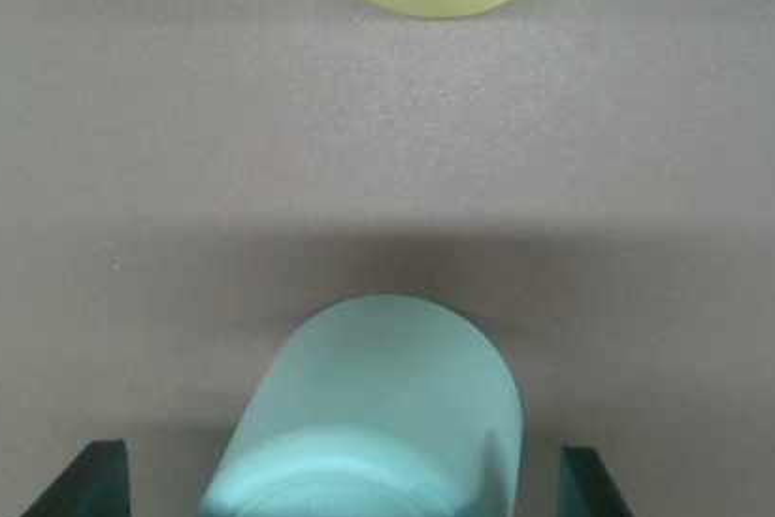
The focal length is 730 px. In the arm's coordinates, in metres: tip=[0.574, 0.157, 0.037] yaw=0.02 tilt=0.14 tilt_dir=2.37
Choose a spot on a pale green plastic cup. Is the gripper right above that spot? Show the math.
Pale green plastic cup: pixel (357, 470)
Going straight down, the gripper lands at: (350, 464)
Offset right in the picture ~ 0.007 m
Offset up in the picture ~ 0.014 m
Picture right, in the arm's axes = (cos(yaw), sin(yaw)) = (cos(0.02), sin(0.02)) = (1.000, 0.020)
Picture up, in the arm's axes = (-sin(yaw), cos(yaw)) = (-0.020, 1.000)
Move = offset right * picture right + offset up * picture up = 0.007 * (1.000, 0.020) + 0.014 * (-0.020, 1.000) = (0.007, 0.014) m
Target = tip + move = (0.574, 0.157) + (0.007, 0.014) = (0.581, 0.171) m
Distance to move = sqrt(0.007**2 + 0.014**2) = 0.016 m
Lined up (within 0.02 m)? 0.016 < 0.02, so yes
